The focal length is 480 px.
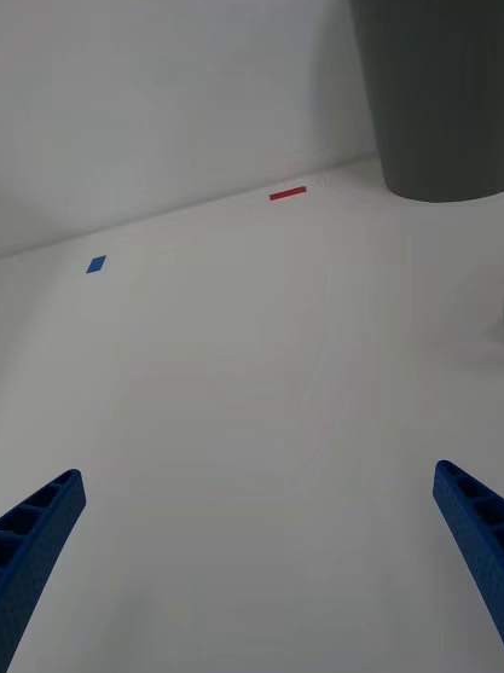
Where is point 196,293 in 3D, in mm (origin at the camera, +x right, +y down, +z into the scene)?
(-53, -41, 457)

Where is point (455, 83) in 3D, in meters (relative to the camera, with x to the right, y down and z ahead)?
(0.168, -0.209, 0.389)

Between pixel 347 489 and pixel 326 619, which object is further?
pixel 347 489

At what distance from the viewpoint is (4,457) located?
13.53 inches

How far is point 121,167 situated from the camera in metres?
0.60

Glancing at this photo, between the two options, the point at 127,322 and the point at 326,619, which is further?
the point at 127,322

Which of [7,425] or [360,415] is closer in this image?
[360,415]

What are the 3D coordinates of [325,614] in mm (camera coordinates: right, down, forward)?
(32, 122, 205)

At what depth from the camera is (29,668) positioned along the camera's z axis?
22.2 centimetres

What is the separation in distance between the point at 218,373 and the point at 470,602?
0.21m

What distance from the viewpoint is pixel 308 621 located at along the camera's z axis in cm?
20.4

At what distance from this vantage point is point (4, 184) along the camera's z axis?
60.6cm

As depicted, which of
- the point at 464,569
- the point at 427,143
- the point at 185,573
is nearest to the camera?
the point at 464,569

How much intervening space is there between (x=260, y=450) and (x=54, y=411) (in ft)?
0.59

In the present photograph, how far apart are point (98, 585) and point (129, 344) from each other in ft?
0.70

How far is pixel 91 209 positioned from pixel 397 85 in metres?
0.41

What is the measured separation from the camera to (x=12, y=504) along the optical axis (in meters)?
0.31

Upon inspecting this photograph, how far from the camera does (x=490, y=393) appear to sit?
0.890 ft

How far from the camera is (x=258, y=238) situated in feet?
1.68

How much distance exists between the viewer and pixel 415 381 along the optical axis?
0.29 m

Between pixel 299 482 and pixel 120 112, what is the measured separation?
0.49m

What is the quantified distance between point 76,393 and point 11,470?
75 millimetres

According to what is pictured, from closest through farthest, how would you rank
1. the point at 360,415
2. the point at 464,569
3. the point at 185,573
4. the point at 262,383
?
the point at 464,569
the point at 185,573
the point at 360,415
the point at 262,383
